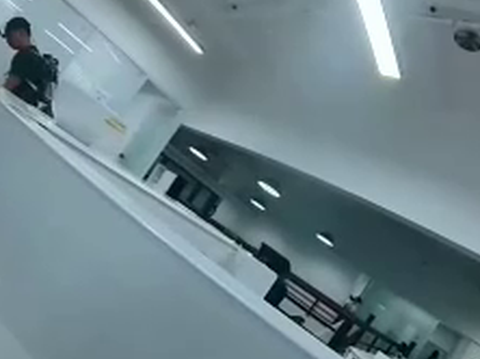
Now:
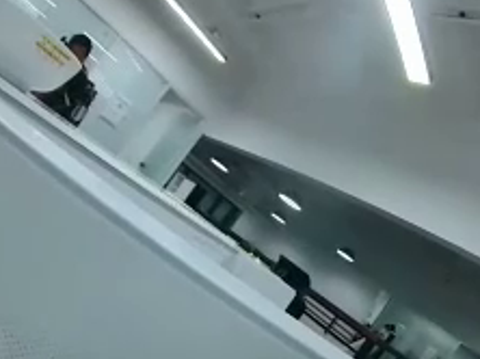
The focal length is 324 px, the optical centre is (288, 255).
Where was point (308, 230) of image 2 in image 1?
[287, 216]
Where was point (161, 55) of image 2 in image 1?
[138, 46]
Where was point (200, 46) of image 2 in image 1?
[177, 38]
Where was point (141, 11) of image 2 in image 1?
[118, 4]
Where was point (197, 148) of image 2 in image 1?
[176, 138]
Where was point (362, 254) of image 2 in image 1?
[341, 238]
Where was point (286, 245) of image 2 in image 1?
[266, 231]
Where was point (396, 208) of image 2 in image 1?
[371, 195]
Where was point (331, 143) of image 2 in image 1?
[308, 133]
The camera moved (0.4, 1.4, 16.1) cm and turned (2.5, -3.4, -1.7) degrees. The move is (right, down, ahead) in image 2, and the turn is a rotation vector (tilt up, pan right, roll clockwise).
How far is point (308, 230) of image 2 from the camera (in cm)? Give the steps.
Same point in image 1: (287, 216)
Lens distortion: small
Corrected for the turn = (287, 216) rotated by (-2.5, 3.4, 1.7) degrees = (307, 230)
Disparity in x = 307 - 308 = -1 px, too small to triangulate
Depth by eye ≈ 575.9 cm
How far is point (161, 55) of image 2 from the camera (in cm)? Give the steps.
Same point in image 1: (138, 46)
Lens distortion: too large to triangulate
Depth by eye ≈ 448.9 cm
